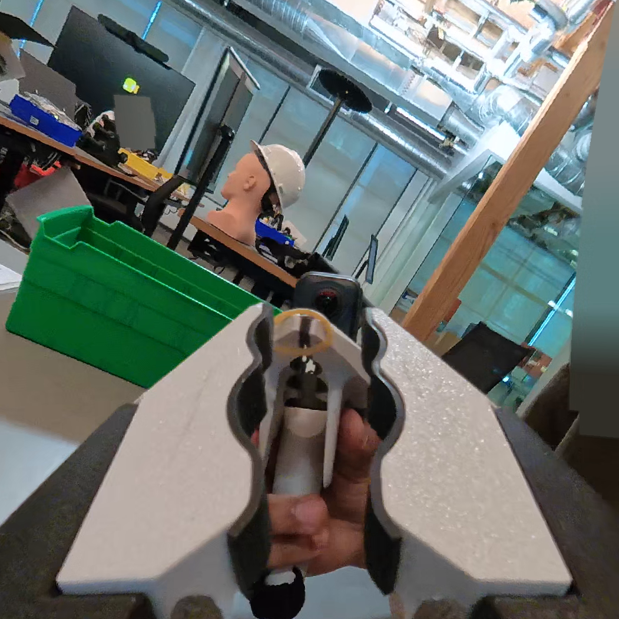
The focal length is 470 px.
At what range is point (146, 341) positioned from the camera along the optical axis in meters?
0.441

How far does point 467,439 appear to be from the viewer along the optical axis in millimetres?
83

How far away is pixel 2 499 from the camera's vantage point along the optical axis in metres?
0.246

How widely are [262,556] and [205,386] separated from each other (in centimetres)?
3.7

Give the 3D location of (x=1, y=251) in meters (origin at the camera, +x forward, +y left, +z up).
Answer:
(0.596, 0.368, 0.061)

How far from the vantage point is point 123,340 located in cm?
43.6

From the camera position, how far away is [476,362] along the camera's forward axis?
2.384 m

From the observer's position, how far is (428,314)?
2.847 meters

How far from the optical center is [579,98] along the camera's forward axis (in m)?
2.701

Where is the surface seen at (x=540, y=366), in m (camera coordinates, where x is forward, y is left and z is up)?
(4.320, -2.181, -0.585)

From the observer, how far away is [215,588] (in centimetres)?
6.5

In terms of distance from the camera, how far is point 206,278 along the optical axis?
2.092 ft

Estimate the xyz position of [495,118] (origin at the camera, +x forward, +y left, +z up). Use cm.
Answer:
(409.3, -156.8, 153.5)
